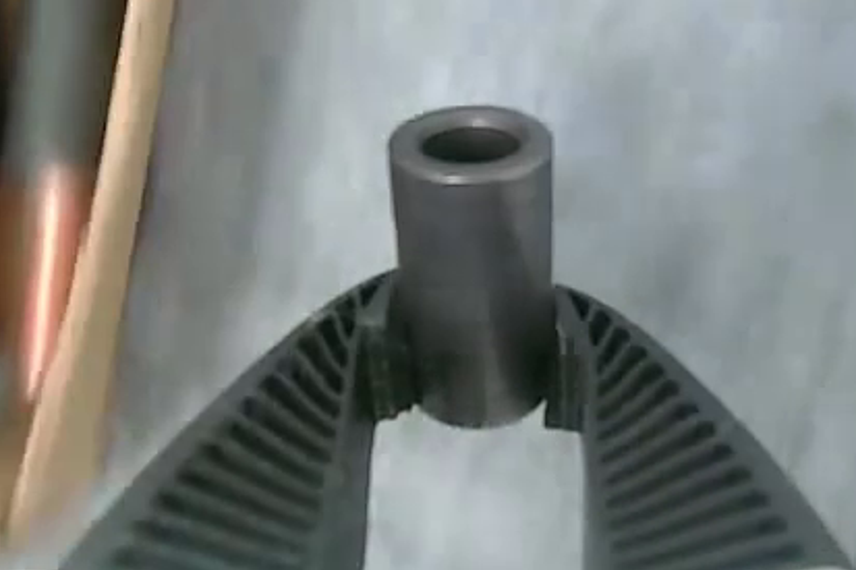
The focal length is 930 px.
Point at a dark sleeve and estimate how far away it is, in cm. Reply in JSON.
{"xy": [471, 229], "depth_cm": 10.2}
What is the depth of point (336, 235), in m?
0.17
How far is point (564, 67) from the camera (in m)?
0.18
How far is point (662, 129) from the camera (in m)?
0.18
